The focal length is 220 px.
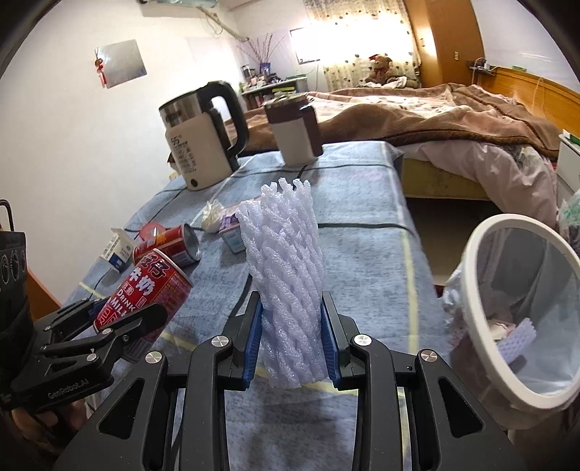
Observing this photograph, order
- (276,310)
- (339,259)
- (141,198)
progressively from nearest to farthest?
1. (276,310)
2. (339,259)
3. (141,198)

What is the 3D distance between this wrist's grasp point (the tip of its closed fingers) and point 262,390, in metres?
0.073

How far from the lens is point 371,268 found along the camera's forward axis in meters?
0.193

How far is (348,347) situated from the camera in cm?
7.4

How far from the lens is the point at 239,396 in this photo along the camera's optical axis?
0.442ft

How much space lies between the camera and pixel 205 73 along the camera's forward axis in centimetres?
162.1

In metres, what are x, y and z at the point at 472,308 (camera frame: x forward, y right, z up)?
(0.129, 0.148, -0.052)

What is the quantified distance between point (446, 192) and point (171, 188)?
872 millimetres

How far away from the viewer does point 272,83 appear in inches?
87.36

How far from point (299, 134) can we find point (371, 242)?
25.1cm

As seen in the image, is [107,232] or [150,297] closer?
[150,297]

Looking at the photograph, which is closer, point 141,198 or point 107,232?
point 107,232

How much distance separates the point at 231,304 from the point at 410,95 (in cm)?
198.6

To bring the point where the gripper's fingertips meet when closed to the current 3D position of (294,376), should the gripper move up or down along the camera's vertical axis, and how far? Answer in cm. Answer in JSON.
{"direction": "down", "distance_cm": 2.2}

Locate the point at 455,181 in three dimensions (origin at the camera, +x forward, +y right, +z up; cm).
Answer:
(58.3, 56.7, 21.2)

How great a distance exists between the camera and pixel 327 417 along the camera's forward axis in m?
0.111

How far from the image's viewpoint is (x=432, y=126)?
525mm

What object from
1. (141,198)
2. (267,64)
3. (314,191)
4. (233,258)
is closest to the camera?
(233,258)

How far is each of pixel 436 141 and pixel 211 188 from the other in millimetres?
663

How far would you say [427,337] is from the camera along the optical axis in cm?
13.3

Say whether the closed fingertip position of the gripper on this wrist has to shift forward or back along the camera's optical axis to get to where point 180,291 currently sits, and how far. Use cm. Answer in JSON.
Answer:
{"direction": "forward", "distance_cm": 1.9}

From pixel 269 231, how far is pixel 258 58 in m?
3.135

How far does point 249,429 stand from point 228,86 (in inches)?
19.68

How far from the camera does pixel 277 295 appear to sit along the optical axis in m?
0.095

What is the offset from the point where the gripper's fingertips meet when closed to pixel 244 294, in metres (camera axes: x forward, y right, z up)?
(0.082, -0.044, -0.013)

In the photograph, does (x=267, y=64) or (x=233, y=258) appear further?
(x=267, y=64)

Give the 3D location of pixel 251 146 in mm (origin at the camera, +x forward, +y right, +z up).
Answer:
(789, -142, 371)
